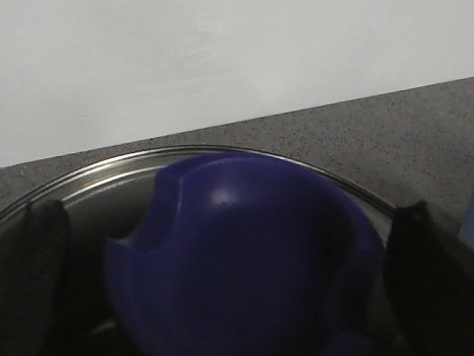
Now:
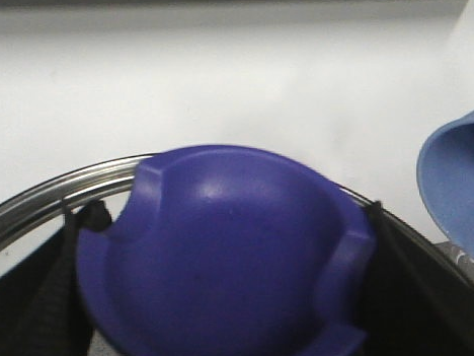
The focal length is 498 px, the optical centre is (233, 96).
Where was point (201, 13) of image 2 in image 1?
out of view
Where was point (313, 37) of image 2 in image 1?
out of view
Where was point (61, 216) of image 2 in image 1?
on the gripper
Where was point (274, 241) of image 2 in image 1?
moved
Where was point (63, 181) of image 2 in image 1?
moved
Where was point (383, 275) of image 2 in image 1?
on the gripper
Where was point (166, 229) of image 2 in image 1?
moved
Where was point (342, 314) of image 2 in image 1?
on the gripper
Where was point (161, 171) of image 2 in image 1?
moved
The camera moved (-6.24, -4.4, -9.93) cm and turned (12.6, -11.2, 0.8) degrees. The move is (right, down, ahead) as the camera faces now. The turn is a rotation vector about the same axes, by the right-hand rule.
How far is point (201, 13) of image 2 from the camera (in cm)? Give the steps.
Same point in image 1: out of view, so can't triangulate
Estimated depth ≈ 38.8 cm
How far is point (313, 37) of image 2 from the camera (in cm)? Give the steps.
Same point in image 1: out of view, so can't triangulate
Estimated depth ≈ 42.4 cm
